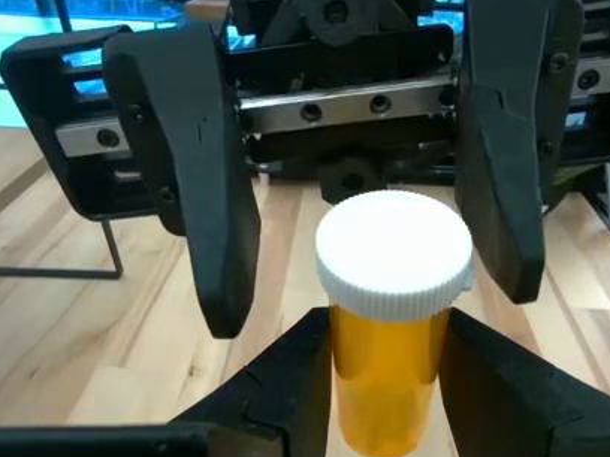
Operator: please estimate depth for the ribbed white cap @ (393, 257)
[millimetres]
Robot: approx. 79 millimeters
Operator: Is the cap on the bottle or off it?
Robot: On the bottle
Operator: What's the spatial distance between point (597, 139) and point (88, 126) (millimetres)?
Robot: approx. 162 millimeters
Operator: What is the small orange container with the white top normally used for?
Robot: Holding prescription pills
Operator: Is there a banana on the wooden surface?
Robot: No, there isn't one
